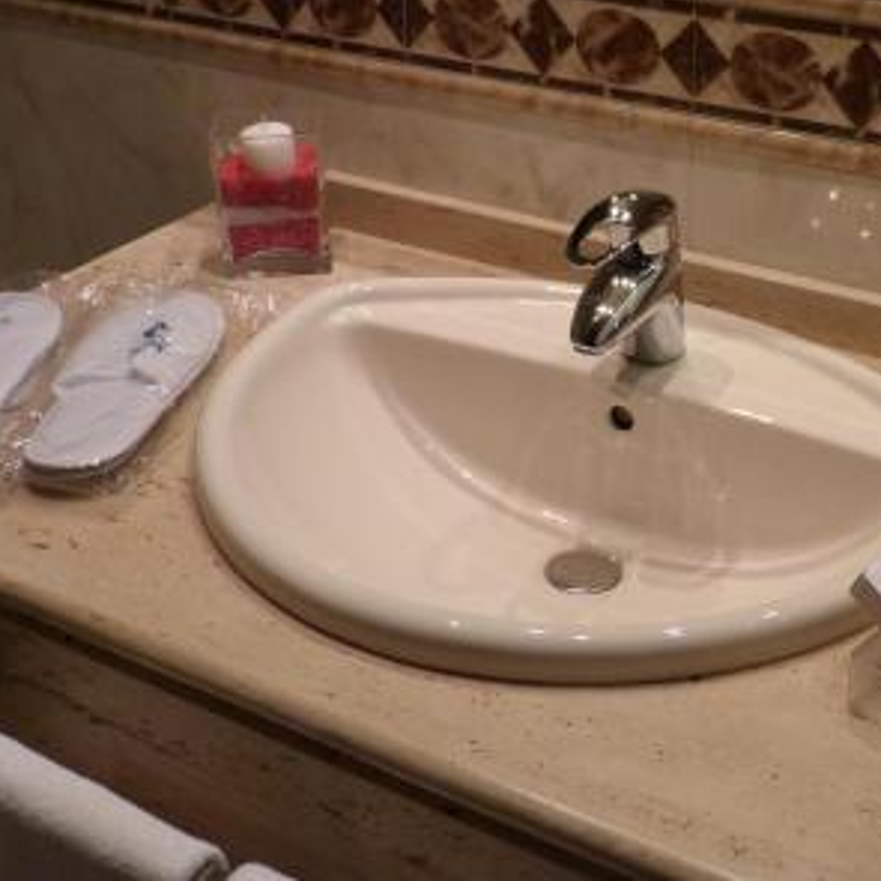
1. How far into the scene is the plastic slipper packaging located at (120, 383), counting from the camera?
About 141.6 cm.
